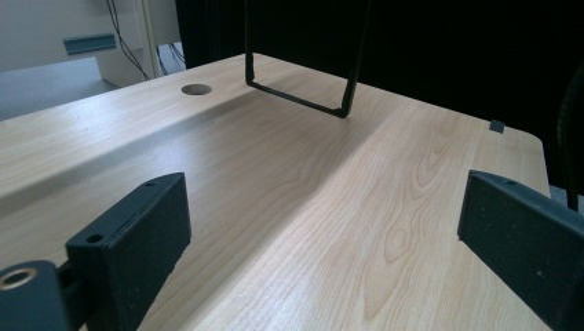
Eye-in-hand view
depth of the spot at 204,75: 64.4 centimetres.
the spot at 517,173 range from camera: 43.3 centimetres.
camera distance the spot at 339,108 minus the spot at 480,276: 25.5 centimetres.
d(the spot at 339,108, the spot at 164,146): 29.7 centimetres.
